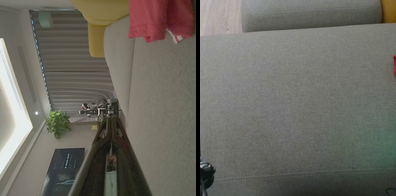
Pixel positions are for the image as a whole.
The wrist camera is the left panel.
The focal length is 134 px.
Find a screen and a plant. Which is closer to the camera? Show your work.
Screen: at (63, 168), depth ≈ 289.7 cm
Plant: at (59, 124), depth ≈ 379.1 cm
Comparison: 289.7 < 379.1
Closer to the camera: screen
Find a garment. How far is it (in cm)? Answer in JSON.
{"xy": [160, 18], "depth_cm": 14.9}
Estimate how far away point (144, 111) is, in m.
0.310
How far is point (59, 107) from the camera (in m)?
4.361
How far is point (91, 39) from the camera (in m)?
2.647
